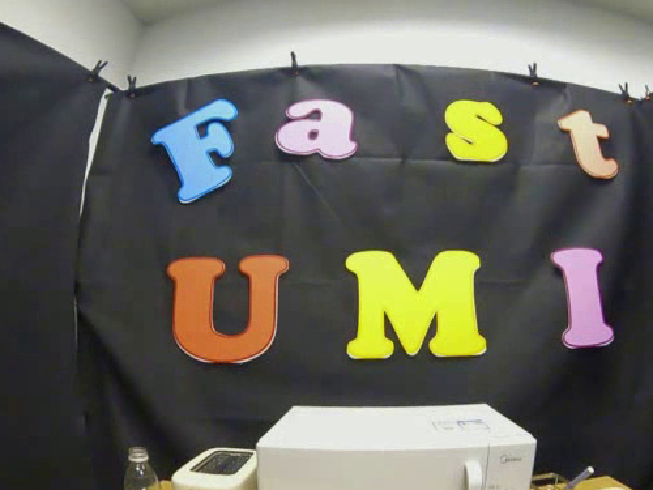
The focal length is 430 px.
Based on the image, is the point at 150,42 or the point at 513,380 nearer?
the point at 513,380

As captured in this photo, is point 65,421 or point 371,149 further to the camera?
point 371,149

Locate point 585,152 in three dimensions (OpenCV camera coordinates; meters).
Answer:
(0.763, -0.358, 1.055)

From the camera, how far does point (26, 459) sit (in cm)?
62.9

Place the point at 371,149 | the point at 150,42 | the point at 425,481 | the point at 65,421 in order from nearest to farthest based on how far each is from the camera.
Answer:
1. the point at 425,481
2. the point at 65,421
3. the point at 371,149
4. the point at 150,42

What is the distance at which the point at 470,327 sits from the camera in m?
0.930

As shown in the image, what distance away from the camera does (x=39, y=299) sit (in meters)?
0.803

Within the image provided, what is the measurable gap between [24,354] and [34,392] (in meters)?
0.102

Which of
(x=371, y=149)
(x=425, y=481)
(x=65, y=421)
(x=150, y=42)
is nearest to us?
(x=425, y=481)

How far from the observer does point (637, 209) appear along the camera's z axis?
97.5 cm

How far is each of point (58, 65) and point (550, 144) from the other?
4.681ft

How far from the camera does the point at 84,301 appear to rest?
911 mm

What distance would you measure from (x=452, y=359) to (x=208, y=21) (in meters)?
1.735

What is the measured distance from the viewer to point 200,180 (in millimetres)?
1079

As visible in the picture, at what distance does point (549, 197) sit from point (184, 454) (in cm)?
118.1

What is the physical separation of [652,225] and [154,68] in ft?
5.891

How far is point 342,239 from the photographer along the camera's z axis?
101.7 centimetres

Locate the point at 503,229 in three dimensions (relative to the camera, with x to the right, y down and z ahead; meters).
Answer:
(0.446, -0.061, 0.996)

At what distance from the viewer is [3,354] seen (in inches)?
26.55

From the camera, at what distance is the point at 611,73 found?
119.2 cm

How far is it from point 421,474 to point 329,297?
569 millimetres

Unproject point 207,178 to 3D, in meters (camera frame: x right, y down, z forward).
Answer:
(-0.315, -0.212, 1.081)

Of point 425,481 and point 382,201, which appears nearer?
point 425,481
